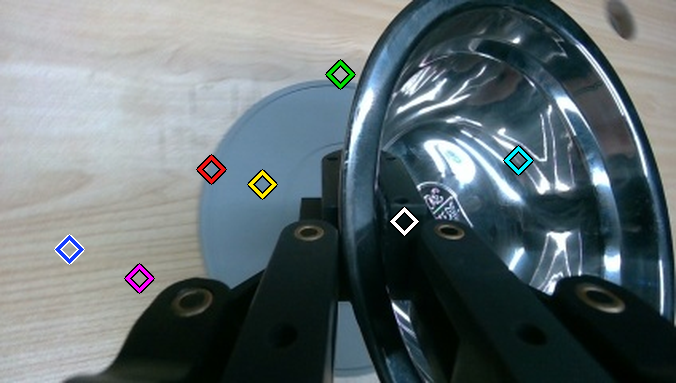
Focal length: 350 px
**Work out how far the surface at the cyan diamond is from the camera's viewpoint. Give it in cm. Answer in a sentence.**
The camera sees the surface at the cyan diamond at a depth of 16.1 cm.

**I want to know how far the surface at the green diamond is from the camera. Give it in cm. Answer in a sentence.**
From the viewpoint of this photo, the surface at the green diamond is 20.4 cm away.

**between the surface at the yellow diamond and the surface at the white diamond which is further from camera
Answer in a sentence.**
Of the surface at the yellow diamond and the surface at the white diamond, the one farther from the camera is the surface at the yellow diamond.

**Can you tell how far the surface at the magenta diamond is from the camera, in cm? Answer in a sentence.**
The camera sees the surface at the magenta diamond at a depth of 14.7 cm.

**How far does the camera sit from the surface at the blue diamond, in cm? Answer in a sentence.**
The camera's distance to the surface at the blue diamond comes out to 13.8 cm.

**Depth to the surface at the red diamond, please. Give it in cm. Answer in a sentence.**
The distance from the camera to the surface at the red diamond is 16.3 cm.

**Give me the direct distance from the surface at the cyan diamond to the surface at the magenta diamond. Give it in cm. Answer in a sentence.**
The distance separating the surface at the cyan diamond and the surface at the magenta diamond is roughly 17.8 cm.

